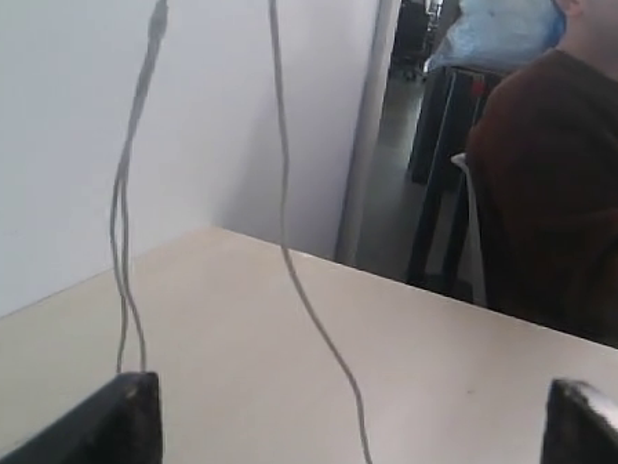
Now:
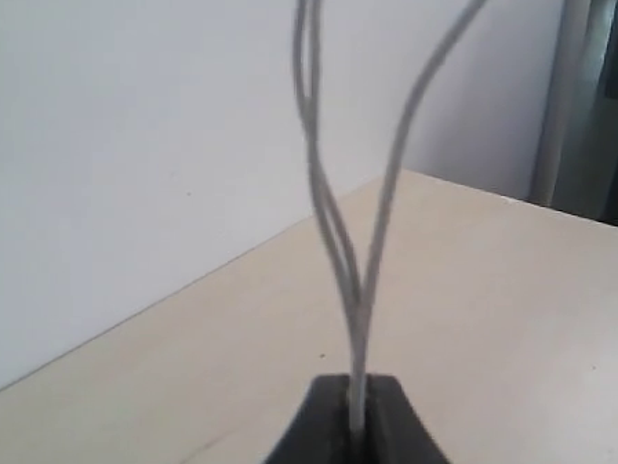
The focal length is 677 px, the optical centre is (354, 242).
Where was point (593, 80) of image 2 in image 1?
[403, 167]
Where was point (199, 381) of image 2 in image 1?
[15, 391]
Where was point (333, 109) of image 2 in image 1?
[152, 169]
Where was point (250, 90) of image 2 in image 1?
[77, 146]
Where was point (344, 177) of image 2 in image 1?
[160, 229]
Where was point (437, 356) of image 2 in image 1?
[230, 371]
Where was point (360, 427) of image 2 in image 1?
on the gripper
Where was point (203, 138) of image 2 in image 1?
[31, 184]
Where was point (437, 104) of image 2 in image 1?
[248, 173]
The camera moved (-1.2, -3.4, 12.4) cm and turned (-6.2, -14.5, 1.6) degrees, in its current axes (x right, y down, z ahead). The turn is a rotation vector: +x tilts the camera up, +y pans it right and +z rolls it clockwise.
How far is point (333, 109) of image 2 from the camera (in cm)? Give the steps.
Same point in image 1: (152, 169)
Lens distortion: small
With the camera's turn undone = (152, 169) rotated by (6.2, 14.5, -1.6) degrees = (324, 101)
Disparity in x = 324 − 333 = -9 px, too small to triangulate
Estimated depth ≈ 64.5 cm
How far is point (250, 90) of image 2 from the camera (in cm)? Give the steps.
Same point in image 1: (77, 146)
Lens distortion: small
With the camera's turn undone = (77, 146) rotated by (6.2, 14.5, -1.6) degrees = (255, 84)
Disparity in y = 84 − 90 = -6 px, too small to triangulate
Estimated depth ≈ 53.9 cm
